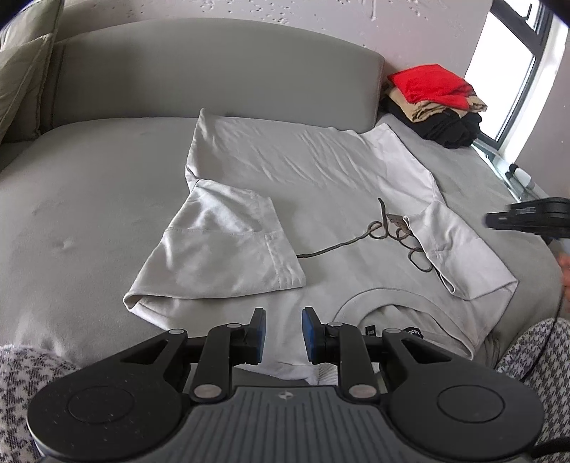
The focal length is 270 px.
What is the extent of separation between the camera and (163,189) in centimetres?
30.2

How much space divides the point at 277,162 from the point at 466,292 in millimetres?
329

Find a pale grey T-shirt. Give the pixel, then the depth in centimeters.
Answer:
(321,171), 40.8 centimeters

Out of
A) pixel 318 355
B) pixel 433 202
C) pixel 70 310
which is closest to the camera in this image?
pixel 318 355

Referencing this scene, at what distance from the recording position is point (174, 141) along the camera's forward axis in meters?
0.405

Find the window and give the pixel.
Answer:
(517,64)

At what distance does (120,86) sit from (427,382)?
2.377ft

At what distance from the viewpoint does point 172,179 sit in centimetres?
32.2

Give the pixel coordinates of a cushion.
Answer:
(21, 71)

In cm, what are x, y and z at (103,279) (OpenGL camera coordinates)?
(-16.5, -2.8, -19.5)

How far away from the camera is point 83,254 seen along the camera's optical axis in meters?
0.210

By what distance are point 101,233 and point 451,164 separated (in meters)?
0.574

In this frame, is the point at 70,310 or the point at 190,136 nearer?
the point at 70,310

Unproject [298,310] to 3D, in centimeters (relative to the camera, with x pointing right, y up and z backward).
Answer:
(0.8, -4.8, -20.4)

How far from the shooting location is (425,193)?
393mm

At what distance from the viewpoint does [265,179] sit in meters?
0.358

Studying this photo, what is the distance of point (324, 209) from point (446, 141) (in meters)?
0.388

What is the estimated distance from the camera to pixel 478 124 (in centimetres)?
46.4

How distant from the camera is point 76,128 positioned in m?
0.410

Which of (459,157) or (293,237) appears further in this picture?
(459,157)
